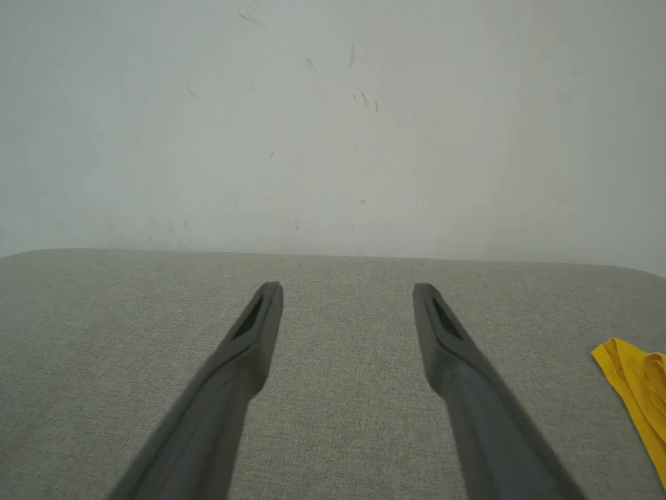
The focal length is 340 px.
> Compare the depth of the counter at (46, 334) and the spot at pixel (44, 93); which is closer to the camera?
counter at (46, 334)
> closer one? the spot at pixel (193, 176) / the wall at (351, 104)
wall at (351, 104)
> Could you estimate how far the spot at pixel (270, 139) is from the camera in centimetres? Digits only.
56.1
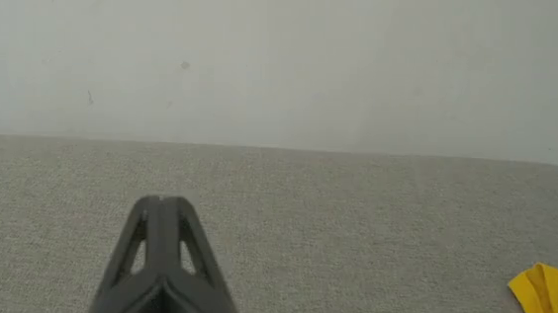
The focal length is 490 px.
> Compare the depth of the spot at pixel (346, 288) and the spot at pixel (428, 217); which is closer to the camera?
spot at pixel (346, 288)
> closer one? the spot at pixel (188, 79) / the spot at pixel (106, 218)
spot at pixel (106, 218)
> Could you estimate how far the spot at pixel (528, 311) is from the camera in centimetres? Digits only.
32.0
